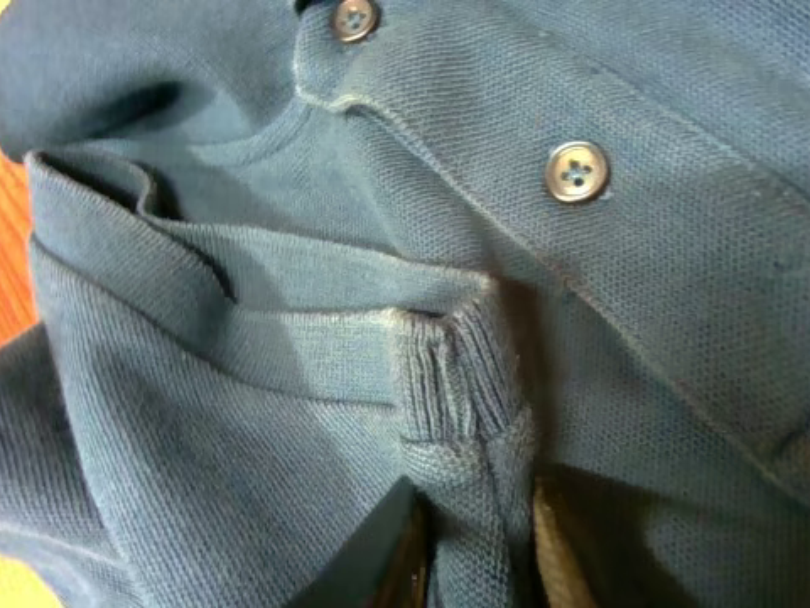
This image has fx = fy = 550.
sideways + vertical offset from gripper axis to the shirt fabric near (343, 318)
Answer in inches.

left 1.1 / up 0.8

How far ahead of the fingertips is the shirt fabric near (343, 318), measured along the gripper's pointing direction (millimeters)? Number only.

31

